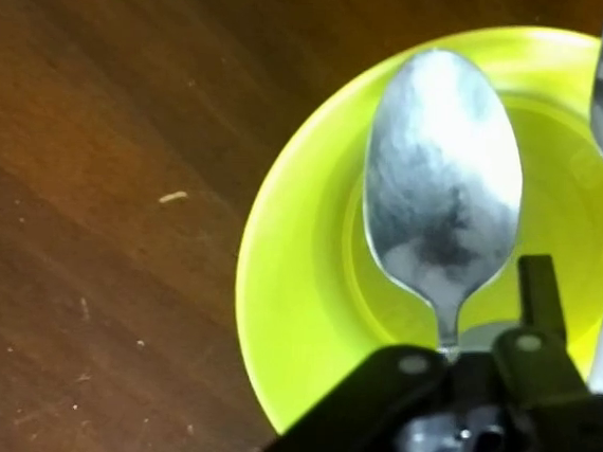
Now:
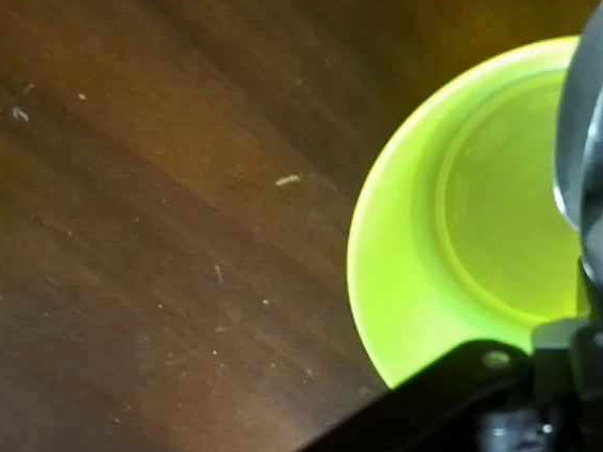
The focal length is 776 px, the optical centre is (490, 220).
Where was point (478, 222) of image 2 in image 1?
hidden
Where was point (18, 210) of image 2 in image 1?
out of view
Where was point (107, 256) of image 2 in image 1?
out of view
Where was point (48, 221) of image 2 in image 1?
out of view
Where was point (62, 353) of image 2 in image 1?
out of view
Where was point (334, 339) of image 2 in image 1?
[222, 388]
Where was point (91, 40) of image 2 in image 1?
out of view
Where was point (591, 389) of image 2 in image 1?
on the gripper
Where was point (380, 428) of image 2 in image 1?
on the gripper
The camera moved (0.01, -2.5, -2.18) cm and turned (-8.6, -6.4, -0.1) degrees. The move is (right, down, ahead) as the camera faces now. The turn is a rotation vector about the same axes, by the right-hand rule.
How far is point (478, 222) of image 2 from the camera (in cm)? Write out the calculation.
Match in image 1: hidden, so can't triangulate
Depth by eye: about 23.3 cm
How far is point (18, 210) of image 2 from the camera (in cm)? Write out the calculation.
Match in image 1: out of view, so can't triangulate
Depth by eye: about 23.3 cm
